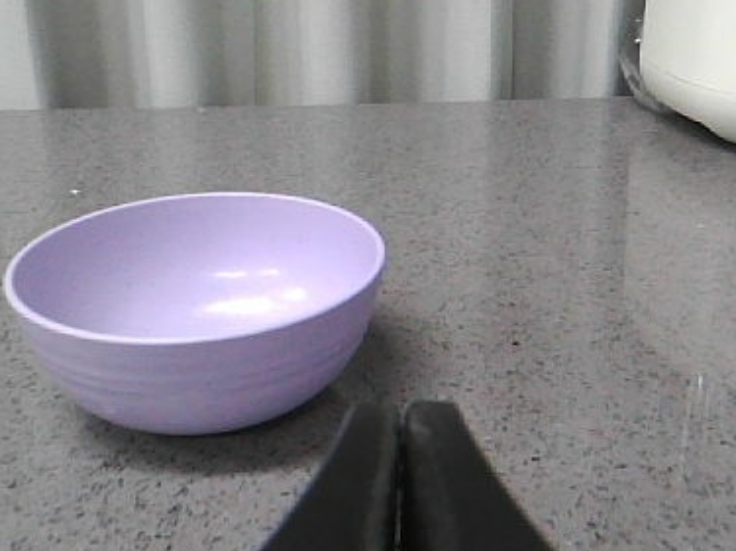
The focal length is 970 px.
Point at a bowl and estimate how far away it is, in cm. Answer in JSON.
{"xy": [185, 312], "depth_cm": 39.9}
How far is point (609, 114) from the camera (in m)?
0.76
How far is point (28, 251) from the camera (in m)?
0.36
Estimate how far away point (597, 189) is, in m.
0.59
